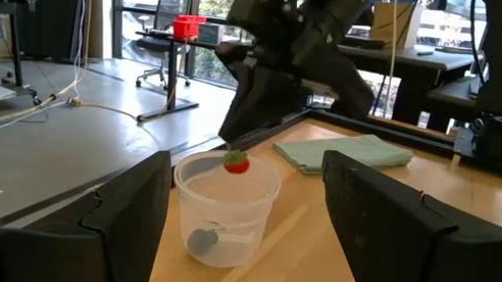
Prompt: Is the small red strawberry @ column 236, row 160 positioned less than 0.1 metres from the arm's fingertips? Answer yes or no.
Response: No.

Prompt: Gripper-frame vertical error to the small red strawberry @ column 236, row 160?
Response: Down by 0.123 metres.

